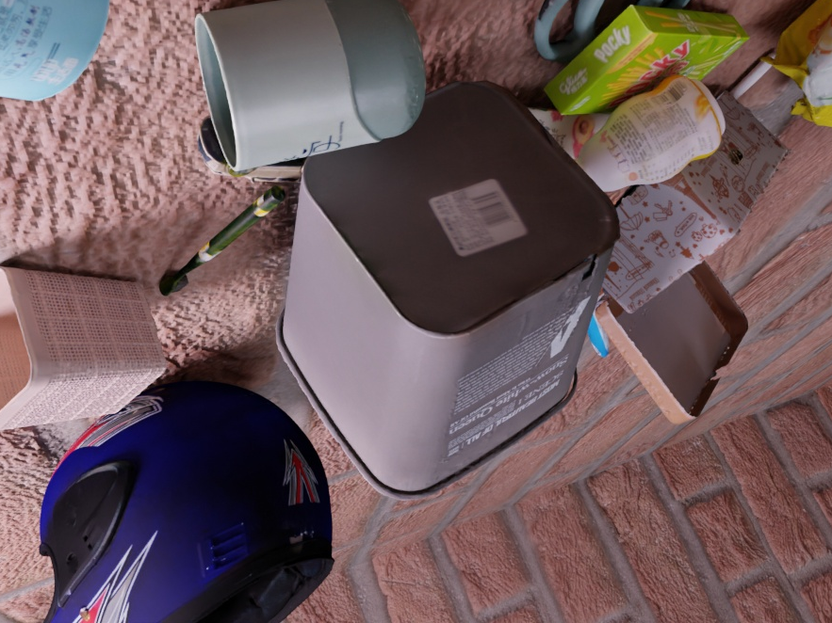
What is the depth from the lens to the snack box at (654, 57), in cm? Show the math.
Opposite edges: (544, 91), (741, 25)
Real size across the line of sight ≈ 14.7 cm
Size in pixels = √((741 − 544)² + (91 − 25)²) = 208 px
Focal length ≈ 860 px
Depth = focal length × real size / size in pixels = 860 × 14.7 / 208 = 60.8 cm
